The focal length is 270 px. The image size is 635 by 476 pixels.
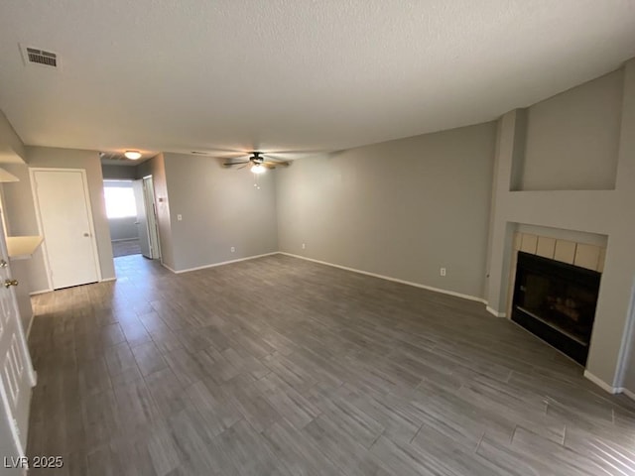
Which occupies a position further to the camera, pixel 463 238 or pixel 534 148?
pixel 463 238

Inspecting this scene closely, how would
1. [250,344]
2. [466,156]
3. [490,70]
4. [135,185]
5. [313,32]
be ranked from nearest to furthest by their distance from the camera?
1. [313,32]
2. [490,70]
3. [250,344]
4. [466,156]
5. [135,185]

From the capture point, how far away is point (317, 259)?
6.46 metres

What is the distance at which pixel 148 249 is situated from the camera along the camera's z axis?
7312 mm

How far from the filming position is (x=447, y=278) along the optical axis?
13.7ft

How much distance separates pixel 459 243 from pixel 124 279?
247 inches

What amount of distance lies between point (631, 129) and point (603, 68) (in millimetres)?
552

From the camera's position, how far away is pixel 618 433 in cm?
175

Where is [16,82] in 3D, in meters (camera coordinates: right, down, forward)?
(-2.27, -1.17, 2.00)

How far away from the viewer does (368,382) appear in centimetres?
229

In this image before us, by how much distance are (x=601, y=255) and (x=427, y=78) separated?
2.13 meters

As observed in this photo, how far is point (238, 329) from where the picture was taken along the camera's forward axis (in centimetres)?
324

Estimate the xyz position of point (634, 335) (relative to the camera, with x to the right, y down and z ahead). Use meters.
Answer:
(2.43, 0.75, 2.04)

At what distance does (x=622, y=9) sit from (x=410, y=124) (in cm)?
218

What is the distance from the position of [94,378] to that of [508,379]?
3646 mm

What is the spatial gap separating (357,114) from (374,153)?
198 cm

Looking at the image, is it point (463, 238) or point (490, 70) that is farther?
point (463, 238)

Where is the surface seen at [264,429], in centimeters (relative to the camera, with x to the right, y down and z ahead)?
(-37, 133, 183)

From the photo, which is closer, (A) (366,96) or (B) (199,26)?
(B) (199,26)

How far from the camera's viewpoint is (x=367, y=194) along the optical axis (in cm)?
513

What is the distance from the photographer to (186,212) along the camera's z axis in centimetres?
572

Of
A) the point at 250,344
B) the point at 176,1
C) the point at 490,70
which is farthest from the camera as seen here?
the point at 250,344

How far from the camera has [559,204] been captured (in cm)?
257
